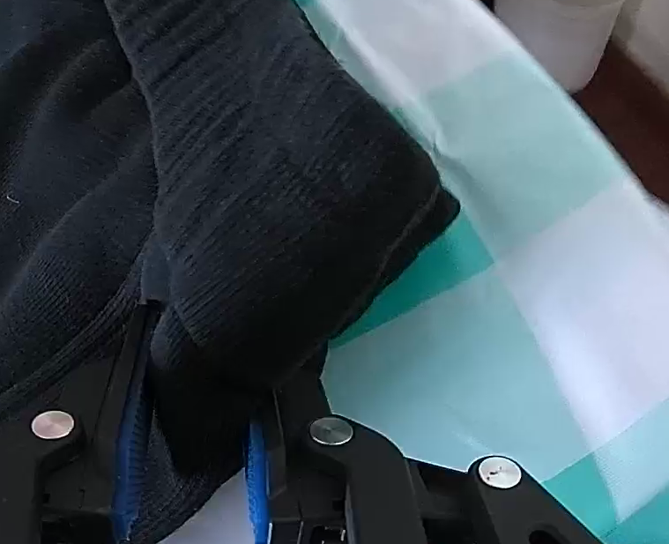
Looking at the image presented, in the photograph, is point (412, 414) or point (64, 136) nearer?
point (412, 414)

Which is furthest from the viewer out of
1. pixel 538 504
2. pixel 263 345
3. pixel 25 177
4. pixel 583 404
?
pixel 25 177

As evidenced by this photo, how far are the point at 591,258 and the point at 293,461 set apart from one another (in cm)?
10.2

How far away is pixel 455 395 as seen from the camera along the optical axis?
136mm

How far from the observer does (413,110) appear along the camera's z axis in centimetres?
16.3

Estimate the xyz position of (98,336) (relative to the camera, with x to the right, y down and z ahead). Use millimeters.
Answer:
(-65, 19, 140)

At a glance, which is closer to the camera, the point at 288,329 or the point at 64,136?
the point at 288,329

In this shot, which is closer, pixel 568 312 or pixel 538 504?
pixel 538 504

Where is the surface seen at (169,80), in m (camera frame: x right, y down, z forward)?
(-0.044, -0.052, 0.135)

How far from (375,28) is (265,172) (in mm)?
95

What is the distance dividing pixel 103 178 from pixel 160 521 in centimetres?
10.2

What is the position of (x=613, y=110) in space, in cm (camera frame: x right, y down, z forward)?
(53.4, -26.7, 87.8)

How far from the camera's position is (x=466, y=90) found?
0.163m

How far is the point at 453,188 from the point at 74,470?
0.123 meters

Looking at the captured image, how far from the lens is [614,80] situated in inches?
35.11

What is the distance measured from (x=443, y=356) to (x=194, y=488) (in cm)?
7.0

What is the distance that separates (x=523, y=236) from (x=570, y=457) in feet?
0.201

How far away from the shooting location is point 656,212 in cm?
14.1

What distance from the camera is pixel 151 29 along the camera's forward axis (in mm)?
140

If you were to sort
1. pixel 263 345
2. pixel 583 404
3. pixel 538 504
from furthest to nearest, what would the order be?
pixel 583 404 → pixel 263 345 → pixel 538 504

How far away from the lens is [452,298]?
0.471ft

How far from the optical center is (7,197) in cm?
15.5

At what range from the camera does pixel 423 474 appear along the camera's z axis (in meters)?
0.085
